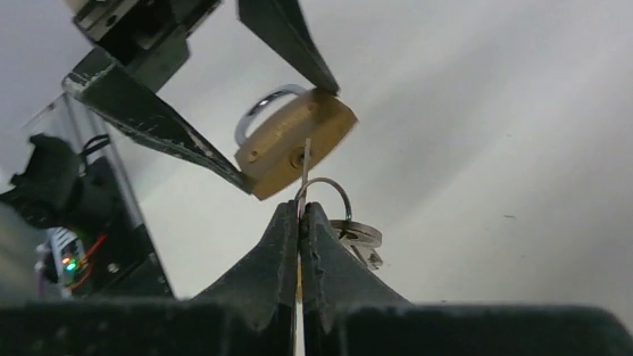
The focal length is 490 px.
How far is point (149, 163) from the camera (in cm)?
64.9
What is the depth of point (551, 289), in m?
0.379
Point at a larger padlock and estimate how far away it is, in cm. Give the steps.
Pixel: (316, 117)
Edge pixels: (240, 168), (334, 97)
Size in pixels = √((334 − 240)² + (168 − 97)²) = 118 px
Actual size ≈ 6.5 cm
Distance = focal length × actual size / size in pixels = 490 × 6.5 / 118 = 27.0 cm
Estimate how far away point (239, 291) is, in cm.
8.1
